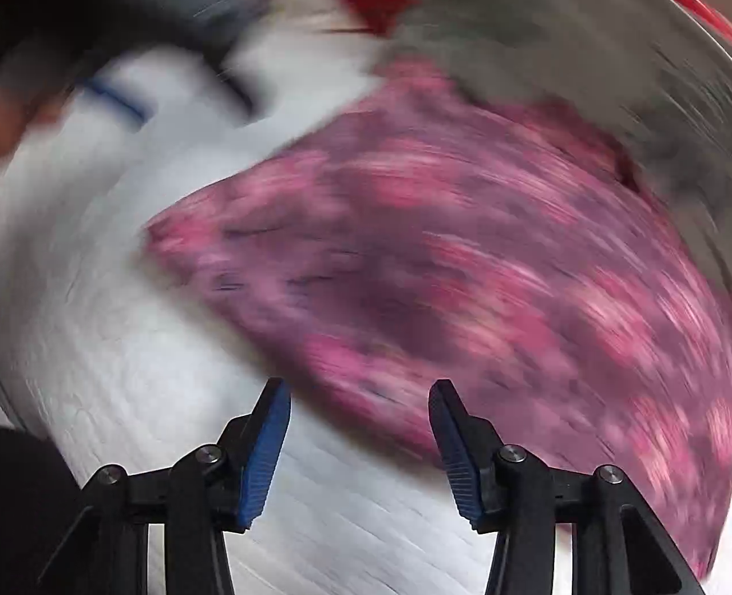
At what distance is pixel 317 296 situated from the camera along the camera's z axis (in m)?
0.155

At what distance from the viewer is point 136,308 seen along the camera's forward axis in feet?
0.453

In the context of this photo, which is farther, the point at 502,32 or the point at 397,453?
the point at 502,32

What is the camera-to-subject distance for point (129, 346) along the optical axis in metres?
0.127

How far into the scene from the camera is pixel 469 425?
0.292 feet

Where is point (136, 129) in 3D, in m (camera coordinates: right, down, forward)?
(-0.190, -0.140, 0.222)

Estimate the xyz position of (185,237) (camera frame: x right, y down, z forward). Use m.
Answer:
(-0.091, -0.030, 0.160)

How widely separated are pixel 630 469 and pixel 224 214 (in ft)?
0.810

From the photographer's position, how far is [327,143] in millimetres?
221

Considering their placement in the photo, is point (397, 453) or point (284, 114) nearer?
point (397, 453)

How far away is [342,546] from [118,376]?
112 millimetres

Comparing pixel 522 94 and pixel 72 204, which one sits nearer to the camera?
pixel 72 204

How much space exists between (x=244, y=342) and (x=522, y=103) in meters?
0.304

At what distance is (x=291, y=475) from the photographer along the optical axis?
0.118 metres

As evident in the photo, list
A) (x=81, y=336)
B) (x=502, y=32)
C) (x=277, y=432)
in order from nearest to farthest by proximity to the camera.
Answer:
(x=277, y=432)
(x=81, y=336)
(x=502, y=32)

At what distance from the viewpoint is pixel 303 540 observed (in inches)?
4.06

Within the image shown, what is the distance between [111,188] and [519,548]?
0.262 meters

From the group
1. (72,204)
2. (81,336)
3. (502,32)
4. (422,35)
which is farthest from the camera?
(422,35)

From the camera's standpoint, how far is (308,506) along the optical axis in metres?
0.111

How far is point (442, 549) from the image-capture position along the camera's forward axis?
108 mm

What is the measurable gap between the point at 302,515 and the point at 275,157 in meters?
0.199

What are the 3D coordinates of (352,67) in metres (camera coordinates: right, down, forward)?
(-0.013, -0.270, 0.349)

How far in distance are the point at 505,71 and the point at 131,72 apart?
1.430ft
